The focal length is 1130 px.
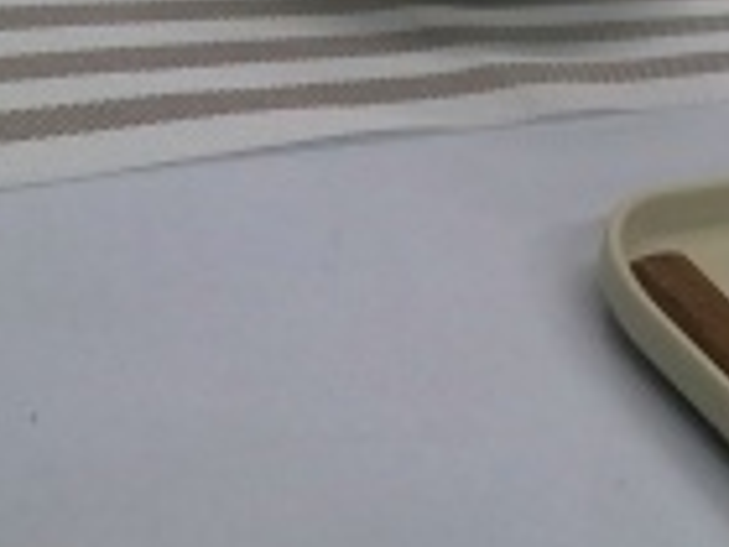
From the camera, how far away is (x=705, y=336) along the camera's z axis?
222mm

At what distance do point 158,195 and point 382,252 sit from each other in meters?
0.048

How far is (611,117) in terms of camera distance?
12.64 inches

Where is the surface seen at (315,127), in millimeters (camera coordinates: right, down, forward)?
(-12, -35, 271)

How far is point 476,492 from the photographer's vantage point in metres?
0.194

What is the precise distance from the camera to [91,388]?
0.614ft

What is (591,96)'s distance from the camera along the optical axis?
1.072ft

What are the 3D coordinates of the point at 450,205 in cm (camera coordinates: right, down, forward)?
(1.9, -1.5, 26.1)

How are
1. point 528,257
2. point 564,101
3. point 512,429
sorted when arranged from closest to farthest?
1. point 512,429
2. point 528,257
3. point 564,101

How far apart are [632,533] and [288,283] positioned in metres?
0.078

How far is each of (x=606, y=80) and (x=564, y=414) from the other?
5.95 inches

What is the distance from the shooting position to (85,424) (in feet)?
0.594

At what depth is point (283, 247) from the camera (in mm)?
232

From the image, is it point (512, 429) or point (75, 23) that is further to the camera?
point (75, 23)

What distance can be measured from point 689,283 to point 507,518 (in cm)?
7.1

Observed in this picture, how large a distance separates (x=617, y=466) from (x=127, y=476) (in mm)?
89

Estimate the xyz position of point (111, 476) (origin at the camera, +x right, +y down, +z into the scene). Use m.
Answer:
(-0.040, 0.032, 0.175)

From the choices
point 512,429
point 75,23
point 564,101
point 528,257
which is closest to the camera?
point 512,429

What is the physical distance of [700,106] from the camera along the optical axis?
342 millimetres

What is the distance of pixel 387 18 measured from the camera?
0.329m

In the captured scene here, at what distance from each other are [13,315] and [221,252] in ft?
0.149

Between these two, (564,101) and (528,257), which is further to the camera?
(564,101)

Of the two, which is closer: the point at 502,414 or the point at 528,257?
the point at 502,414
